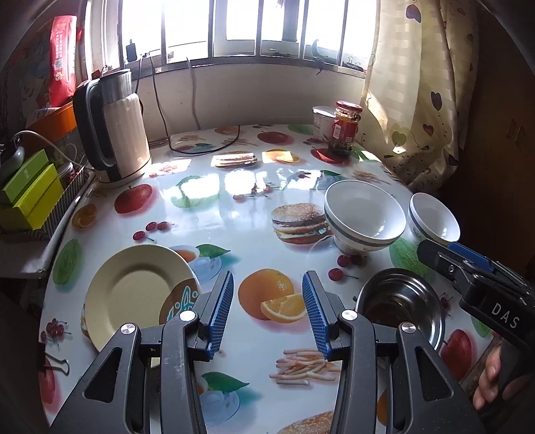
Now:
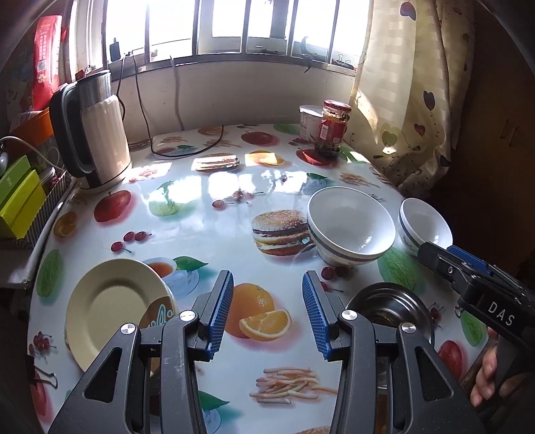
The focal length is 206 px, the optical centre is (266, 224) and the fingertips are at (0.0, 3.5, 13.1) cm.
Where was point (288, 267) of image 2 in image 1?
[306, 255]
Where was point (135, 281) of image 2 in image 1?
[160, 266]
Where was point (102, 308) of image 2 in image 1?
[123, 292]
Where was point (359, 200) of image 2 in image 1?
[372, 193]
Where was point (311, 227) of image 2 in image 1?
[329, 215]
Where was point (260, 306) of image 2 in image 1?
[280, 290]
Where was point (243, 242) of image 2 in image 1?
[263, 231]
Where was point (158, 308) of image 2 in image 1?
[183, 289]
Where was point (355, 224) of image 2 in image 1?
[369, 213]
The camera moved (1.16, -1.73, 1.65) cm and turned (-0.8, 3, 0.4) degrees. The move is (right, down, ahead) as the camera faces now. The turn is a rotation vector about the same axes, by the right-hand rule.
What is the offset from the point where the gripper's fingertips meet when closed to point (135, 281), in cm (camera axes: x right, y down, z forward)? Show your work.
Same point in image 1: (160, 266)
Lens distortion: too large to triangulate
Estimated depth ≈ 18.5 cm
Right of the camera ≈ -14.2 cm
Down from the camera ≈ 6.3 cm
Offset = (right, down, depth) − fingertips = (-14.2, 6.3, 18.5) − (0.0, 3.5, 13.1) = (-14.2, 2.8, 5.4) cm
Between the fingers? no
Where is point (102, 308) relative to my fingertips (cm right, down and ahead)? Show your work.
Same point in image 1: (123, 292)
Lens distortion: too large to triangulate
Estimated depth ≈ 16.0 cm
Right of the camera ≈ -18.3 cm
Down from the camera ≈ 9.4 cm
Offset = (right, down, depth) − fingertips = (-18.3, 9.4, 16.0) − (0.0, 3.5, 13.1) = (-18.3, 5.9, 2.9) cm
Between the fingers? no
